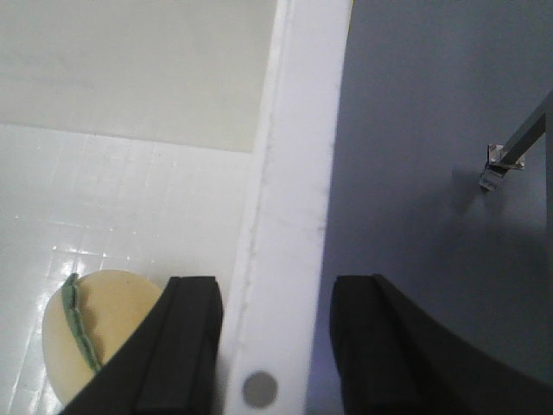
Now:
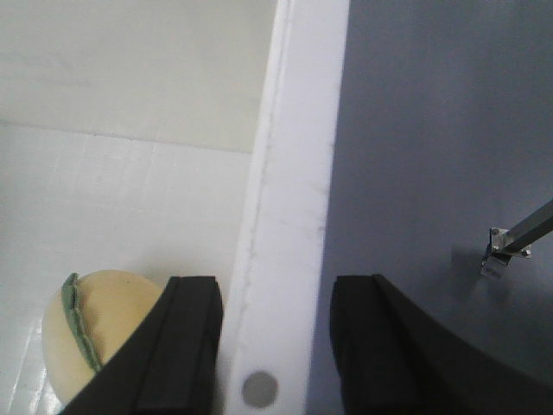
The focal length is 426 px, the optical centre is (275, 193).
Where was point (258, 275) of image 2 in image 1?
moved
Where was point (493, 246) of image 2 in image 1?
[491, 160]
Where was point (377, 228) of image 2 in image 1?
[384, 146]
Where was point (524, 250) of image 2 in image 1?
[519, 162]
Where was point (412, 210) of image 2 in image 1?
[417, 132]
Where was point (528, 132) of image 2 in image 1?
[523, 62]
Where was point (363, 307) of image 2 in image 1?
on the gripper
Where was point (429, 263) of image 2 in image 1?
[432, 176]
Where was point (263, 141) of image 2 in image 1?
moved
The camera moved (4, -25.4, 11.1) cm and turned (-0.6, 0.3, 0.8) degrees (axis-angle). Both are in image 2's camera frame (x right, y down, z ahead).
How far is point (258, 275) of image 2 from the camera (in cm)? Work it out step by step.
In image 1: it moved, so can't triangulate
Depth by eye ≈ 9.8 cm
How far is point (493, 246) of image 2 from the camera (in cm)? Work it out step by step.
In image 1: (491, 160)
Lens distortion: small
Without the rotation = (491, 160) rotated by (0.6, -0.3, -0.8) degrees = (488, 153)
Shift in y = 153 − 246 = -93 px
Pixels from centre = 153 − 193 = -40 px
Depth = (focal length × move down − pixels from centre × move ahead) ÷ shift = (426 × (-25.4) − (-40) × 11.1) ÷ (-93) = (-10820.4 − (-444)) ÷ (-93) = -10376.4 ÷ (-93) = 111.6 cm
